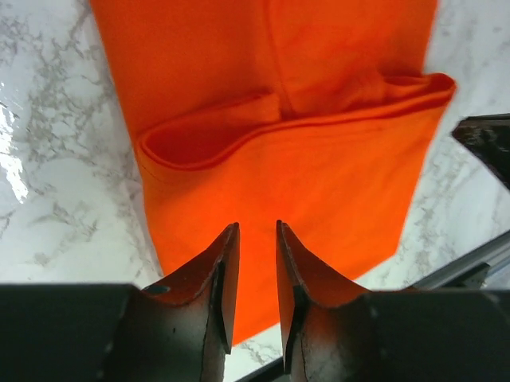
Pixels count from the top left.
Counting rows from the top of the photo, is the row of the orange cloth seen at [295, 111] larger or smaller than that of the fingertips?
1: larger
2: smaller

2

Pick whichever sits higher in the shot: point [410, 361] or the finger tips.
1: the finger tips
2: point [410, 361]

1

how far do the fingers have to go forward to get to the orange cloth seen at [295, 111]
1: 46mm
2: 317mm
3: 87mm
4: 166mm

3

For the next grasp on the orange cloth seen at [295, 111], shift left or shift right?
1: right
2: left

1

